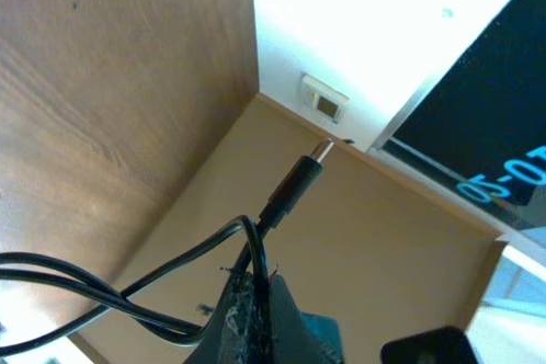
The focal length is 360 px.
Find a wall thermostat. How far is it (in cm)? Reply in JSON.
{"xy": [326, 100], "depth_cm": 87.1}
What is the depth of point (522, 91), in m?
0.570
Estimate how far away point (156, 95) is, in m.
0.604
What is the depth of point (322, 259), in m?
0.928
